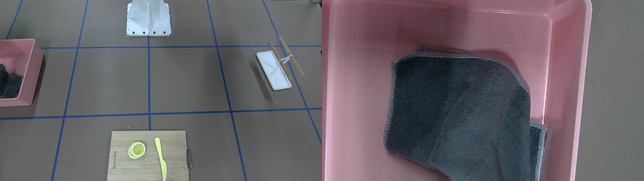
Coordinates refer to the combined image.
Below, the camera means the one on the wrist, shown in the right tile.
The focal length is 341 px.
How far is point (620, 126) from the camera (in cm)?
35.9
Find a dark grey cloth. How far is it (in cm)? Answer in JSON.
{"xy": [464, 138], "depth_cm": 30.5}
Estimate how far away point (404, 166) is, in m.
0.36
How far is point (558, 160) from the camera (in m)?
0.30
